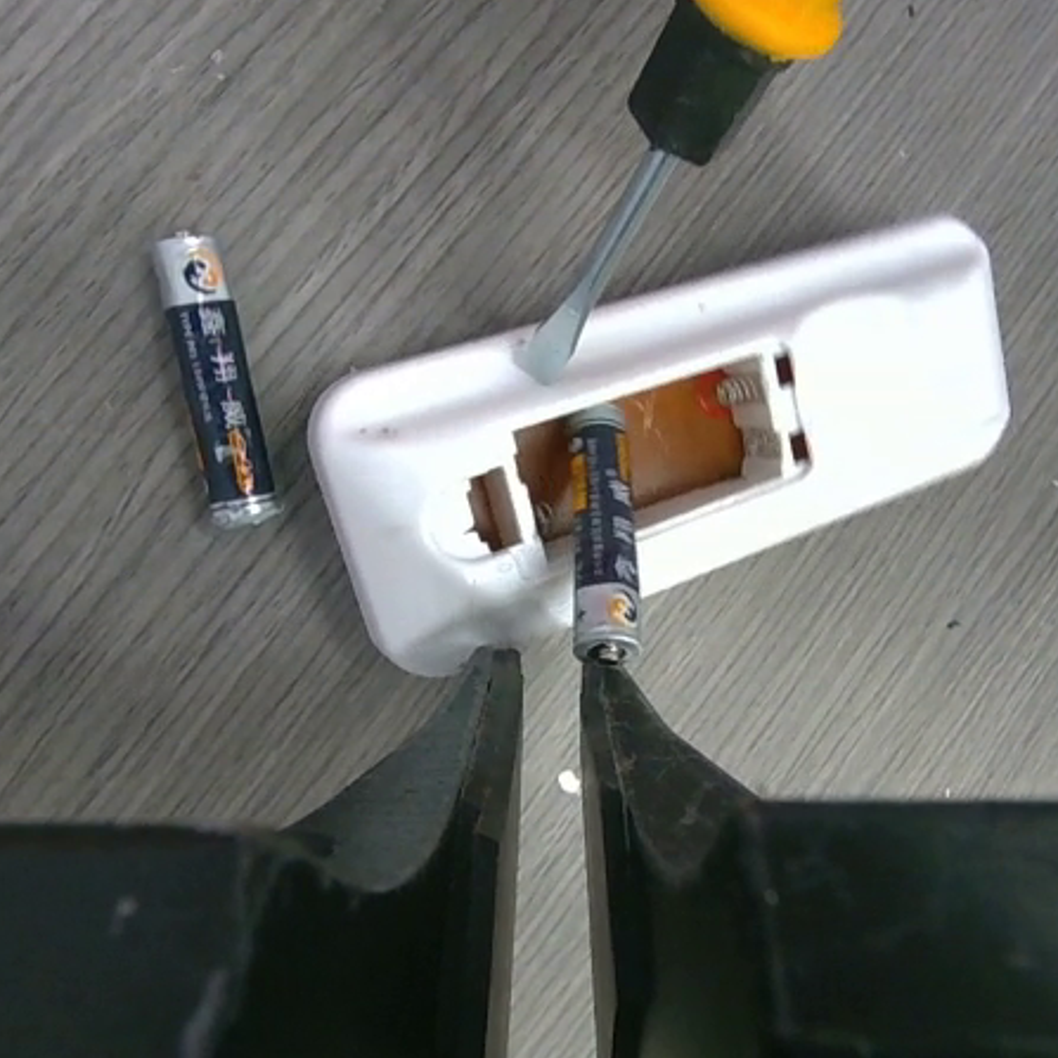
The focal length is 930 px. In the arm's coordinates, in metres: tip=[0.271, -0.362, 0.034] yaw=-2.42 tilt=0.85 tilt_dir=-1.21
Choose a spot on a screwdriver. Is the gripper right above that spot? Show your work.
Screwdriver: pixel (727, 36)
Where the gripper would land: (511, 650)
Offset right in the image ≈ -0.003 m
Offset up in the image ≈ 0.074 m
Image right, in the arm's axes = (cos(yaw), sin(yaw)) = (cos(-2.42), sin(-2.42)) = (-0.751, -0.661)
Image up, in the arm's axes = (-sin(yaw), cos(yaw)) = (0.661, -0.751)
Move = offset right × image right + offset up × image up = -0.003 × (-0.751, -0.661) + 0.074 × (0.661, -0.751) = (0.051, -0.054) m
New position = tip + move = (0.271, -0.362) + (0.051, -0.054) = (0.322, -0.416) m
Distance to move = √(0.051² + (-0.054)²) = 0.074 m
Lined up (within 0.02 m)? 0.074 ≥ 0.02, so no
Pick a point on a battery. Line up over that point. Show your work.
Battery: pixel (185, 261)
Where the gripper would land: (511, 650)
Offset right in the image ≈ -0.051 m
Offset up in the image ≈ 0.061 m
Image right, in the arm's axes = (cos(yaw), sin(yaw)) = (cos(-2.42), sin(-2.42)) = (-0.751, -0.661)
Image up, in the arm's axes = (-sin(yaw), cos(yaw)) = (0.661, -0.751)
Move = offset right × image right + offset up × image up = -0.051 × (-0.751, -0.661) + 0.061 × (0.661, -0.751) = (0.079, -0.012) m
New position = tip + move = (0.271, -0.362) + (0.079, -0.012) = (0.350, -0.374) m
Distance to move = √(0.079² + (-0.012)²) = 0.080 m
Lined up already (within 0.02 m)? 0.080 ≥ 0.02, so no
